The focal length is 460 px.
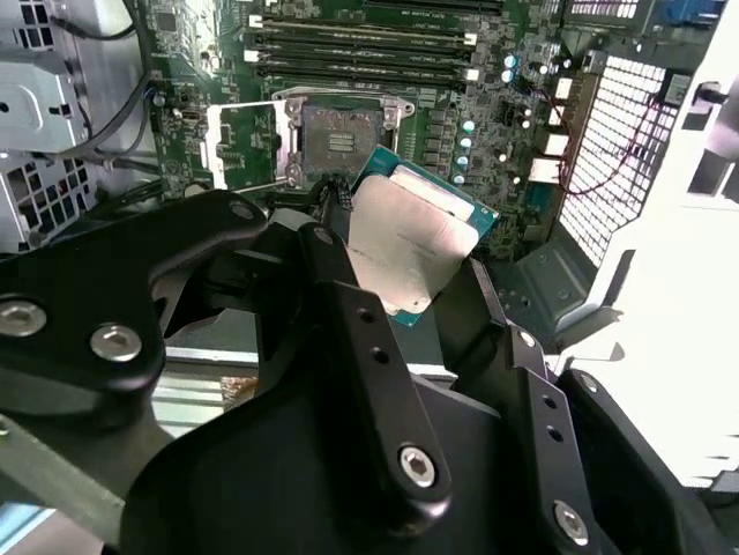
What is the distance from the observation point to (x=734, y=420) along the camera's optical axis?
20.62 inches

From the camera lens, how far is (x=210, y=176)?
0.363 meters

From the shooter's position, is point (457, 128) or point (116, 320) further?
point (457, 128)

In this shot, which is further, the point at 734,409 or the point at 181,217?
the point at 734,409

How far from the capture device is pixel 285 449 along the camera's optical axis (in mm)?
66

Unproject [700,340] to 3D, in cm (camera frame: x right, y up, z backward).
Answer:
(34.0, -6.8, -46.2)

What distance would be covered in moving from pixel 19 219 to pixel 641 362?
0.563 meters

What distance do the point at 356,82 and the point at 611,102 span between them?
16.6 centimetres

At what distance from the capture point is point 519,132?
33.9 centimetres

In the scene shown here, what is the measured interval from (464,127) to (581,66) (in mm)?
85

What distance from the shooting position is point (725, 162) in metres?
0.327

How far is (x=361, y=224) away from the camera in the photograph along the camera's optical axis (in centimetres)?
14.9

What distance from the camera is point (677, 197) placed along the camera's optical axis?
0.205 metres

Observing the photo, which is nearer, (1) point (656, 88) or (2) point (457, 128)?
(1) point (656, 88)

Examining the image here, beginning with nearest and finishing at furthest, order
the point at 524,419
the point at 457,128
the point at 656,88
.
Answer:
1. the point at 524,419
2. the point at 656,88
3. the point at 457,128

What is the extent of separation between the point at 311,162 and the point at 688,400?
0.488 metres

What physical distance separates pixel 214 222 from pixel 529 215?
1.038 feet

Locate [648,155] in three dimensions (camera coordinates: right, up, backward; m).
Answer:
(0.134, 0.056, -0.216)

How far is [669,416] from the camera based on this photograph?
52.0cm

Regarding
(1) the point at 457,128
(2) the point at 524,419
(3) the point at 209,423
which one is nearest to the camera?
(3) the point at 209,423

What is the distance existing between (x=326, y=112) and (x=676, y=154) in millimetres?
223

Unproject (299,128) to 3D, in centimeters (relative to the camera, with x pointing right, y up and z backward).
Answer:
(-5.1, 10.7, -33.8)

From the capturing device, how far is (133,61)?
1.093 feet
